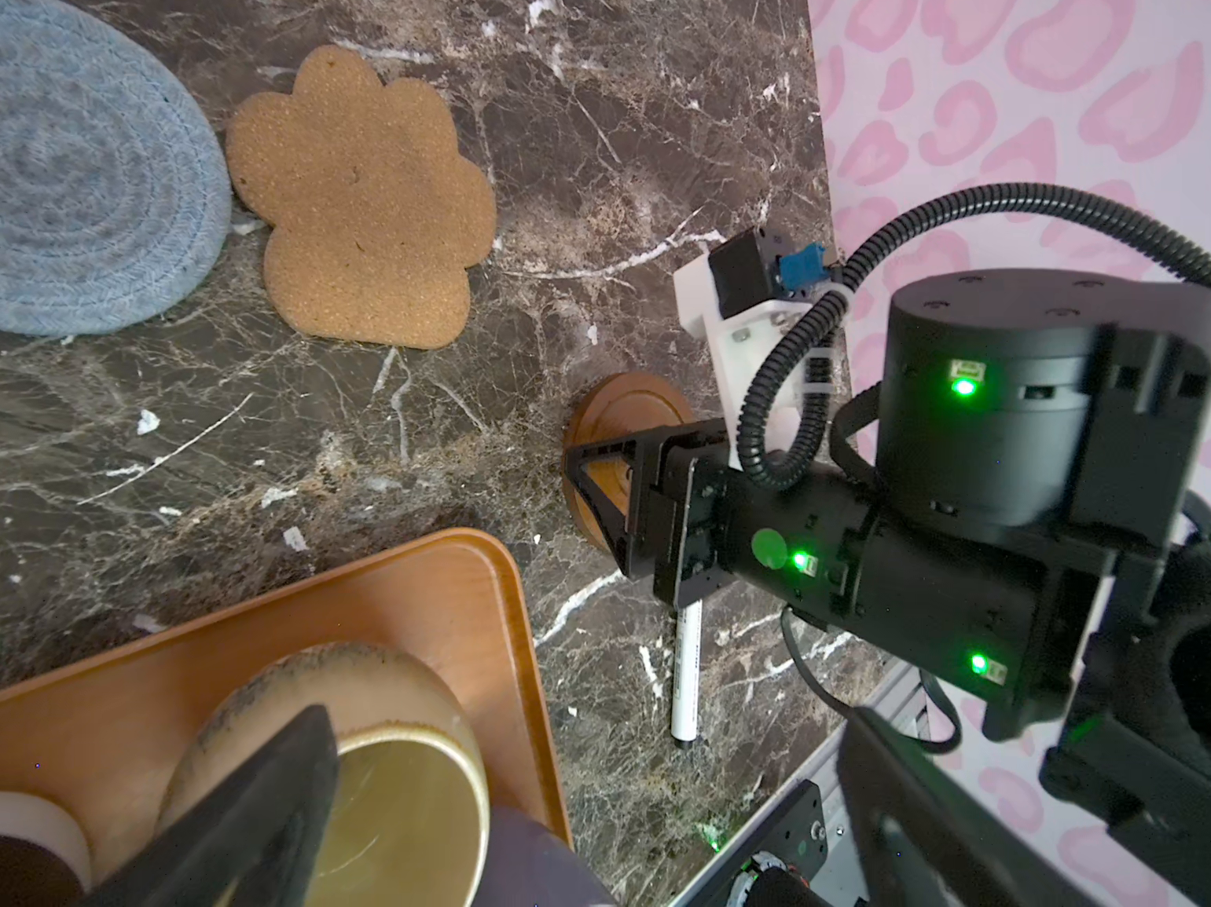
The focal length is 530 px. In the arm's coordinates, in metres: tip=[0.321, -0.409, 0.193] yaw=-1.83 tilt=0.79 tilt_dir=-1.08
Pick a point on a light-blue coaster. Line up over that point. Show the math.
Light-blue coaster: pixel (19, 159)
Going straight down, the gripper lands at: (346, 576)
Error right in the picture ≈ -0.104 m
Error up in the picture ≈ 0.142 m
Picture right, in the arm's axes = (cos(yaw), sin(yaw)) = (cos(-1.83), sin(-1.83)) = (-0.256, -0.967)
Picture up, in the arm's axes = (-sin(yaw), cos(yaw)) = (0.967, -0.256)
Move = error right × picture right + error up × picture up = -0.104 × (-0.256, -0.967) + 0.142 × (0.967, -0.256) = (0.164, 0.064) m
Goal = tip + move = (0.321, -0.409) + (0.164, 0.064) = (0.485, -0.345) m
Distance to move = √(0.164² + 0.064²) = 0.176 m
Lined up already (within 0.02 m)? 0.176 ≥ 0.02, so no
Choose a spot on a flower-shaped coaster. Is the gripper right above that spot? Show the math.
Flower-shaped coaster: pixel (363, 201)
Going straight down, the gripper lands at: (346, 576)
Error right in the picture ≈ 0.006 m
Error up in the picture ≈ 0.157 m
Picture right, in the arm's axes = (cos(yaw), sin(yaw)) = (cos(-1.83), sin(-1.83)) = (-0.256, -0.967)
Picture up, in the arm's axes = (-sin(yaw), cos(yaw)) = (0.967, -0.256)
Move = error right × picture right + error up × picture up = 0.006 × (-0.256, -0.967) + 0.157 × (0.967, -0.256) = (0.150, -0.046) m
Goal = tip + move = (0.321, -0.409) + (0.150, -0.046) = (0.471, -0.455) m
Distance to move = √(0.150² + (-0.046)²) = 0.157 m
Lined up (within 0.02 m)? 0.157 ≥ 0.02, so no
